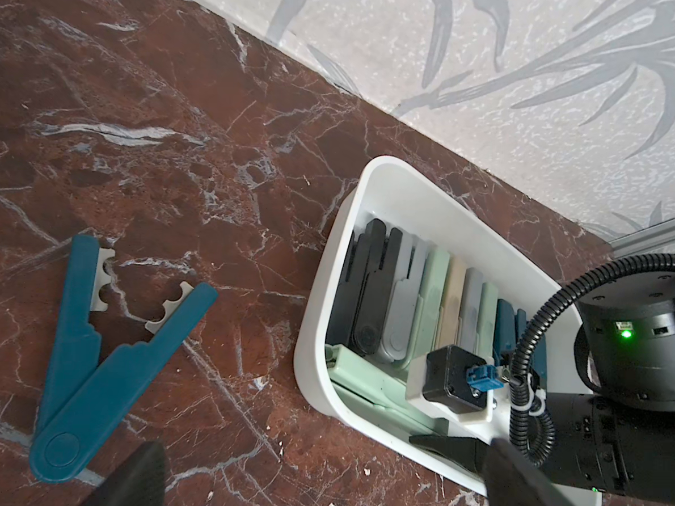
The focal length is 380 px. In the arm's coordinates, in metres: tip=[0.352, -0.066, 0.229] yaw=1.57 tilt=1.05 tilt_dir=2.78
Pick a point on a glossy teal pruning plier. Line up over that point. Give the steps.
Glossy teal pruning plier: at (89, 392)
Spot straight below the gripper: (156, 459)
Gap right in the image ~ -0.050 m
Gap up in the image ~ 0.034 m
Image right, in the arm's axes = (cos(yaw), sin(yaw)) = (cos(1.57), sin(1.57)) = (0.001, 1.000)
Image up, in the arm's axes = (-sin(yaw), cos(yaw)) = (-1.000, 0.001)
Move = gap right * image right + gap up * image up = -0.050 * (0.001, 1.000) + 0.034 * (-1.000, 0.001) = (-0.034, -0.050) m
Goal = tip + move = (0.352, -0.066) + (-0.034, -0.050) = (0.318, -0.116) m
Length of the move = sqrt((-0.034)**2 + (-0.050)**2) = 0.060 m
Lined up before the move (within 0.02 m)? 0.060 >= 0.02, so no
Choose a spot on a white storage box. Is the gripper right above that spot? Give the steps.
White storage box: at (396, 196)
Spot straight below the gripper: (156, 459)
Gap right in the image ~ 0.189 m
Gap up in the image ~ 0.235 m
Image right, in the arm's axes = (cos(yaw), sin(yaw)) = (cos(1.57), sin(1.57)) = (0.001, 1.000)
Image up, in the arm's axes = (-sin(yaw), cos(yaw)) = (-1.000, 0.001)
Move = gap right * image right + gap up * image up = 0.189 * (0.001, 1.000) + 0.235 * (-1.000, 0.001) = (-0.235, 0.189) m
Goal = tip + move = (0.352, -0.066) + (-0.235, 0.189) = (0.117, 0.123) m
Length of the move = sqrt((-0.235)**2 + 0.189**2) = 0.302 m
Lined up (within 0.02 m)? 0.302 >= 0.02, so no
